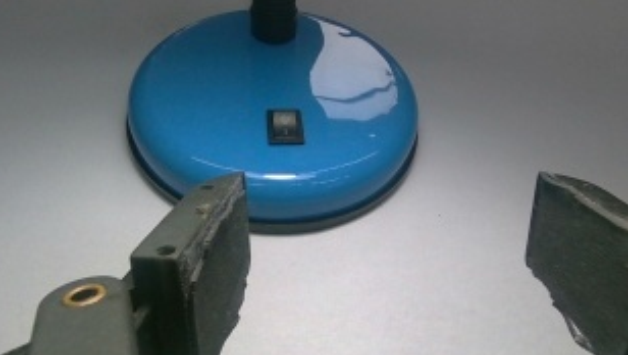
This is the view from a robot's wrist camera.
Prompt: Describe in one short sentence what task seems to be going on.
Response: The open gripper seems to be approaching a blue object, perhaps to press its switch.

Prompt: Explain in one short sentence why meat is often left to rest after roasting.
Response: Resting helps the meat keep its juices when it is cut.

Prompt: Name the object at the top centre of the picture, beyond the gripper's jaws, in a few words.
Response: Round blue lamp base

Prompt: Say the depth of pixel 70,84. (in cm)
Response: 23.5

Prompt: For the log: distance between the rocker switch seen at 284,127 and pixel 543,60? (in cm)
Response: 20.1

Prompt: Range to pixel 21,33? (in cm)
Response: 25.9

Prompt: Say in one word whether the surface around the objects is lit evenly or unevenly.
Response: Unevenly

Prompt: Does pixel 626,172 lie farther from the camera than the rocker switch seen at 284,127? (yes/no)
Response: Yes

